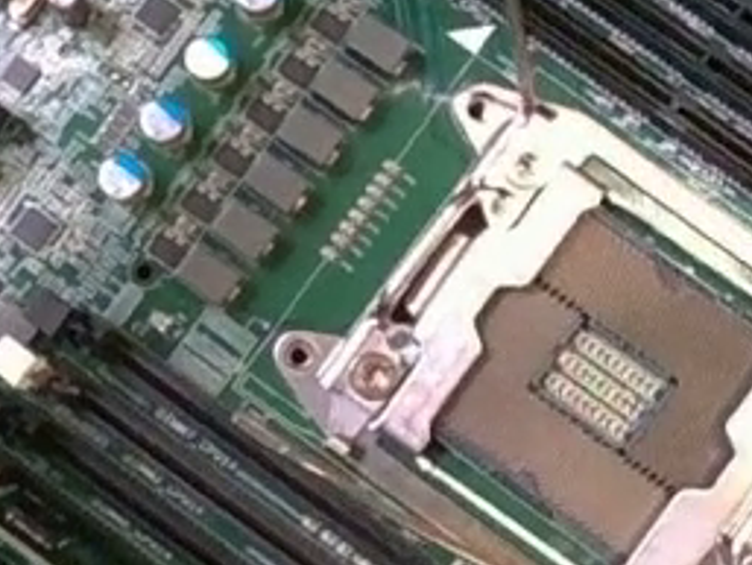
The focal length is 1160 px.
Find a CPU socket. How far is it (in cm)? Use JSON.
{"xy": [589, 349], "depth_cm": 21.0}
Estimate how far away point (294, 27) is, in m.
0.215
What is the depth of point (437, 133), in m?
0.213
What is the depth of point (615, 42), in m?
0.211
